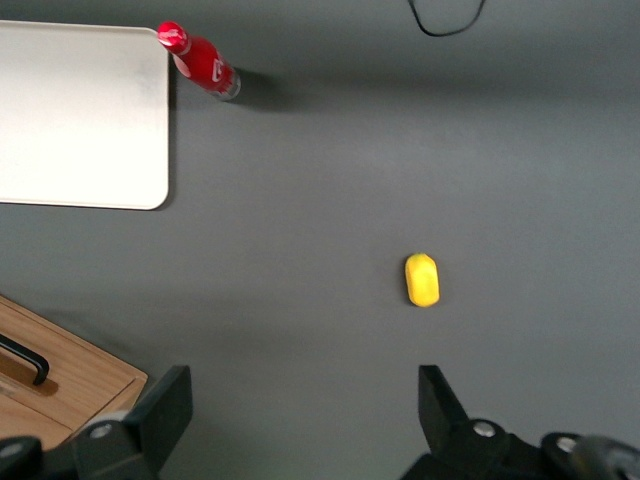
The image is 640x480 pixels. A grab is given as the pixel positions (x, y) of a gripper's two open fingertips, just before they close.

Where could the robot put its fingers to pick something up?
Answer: [[399, 281], [439, 275]]

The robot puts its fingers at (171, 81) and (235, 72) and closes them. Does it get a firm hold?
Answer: No

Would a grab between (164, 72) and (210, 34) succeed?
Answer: Yes

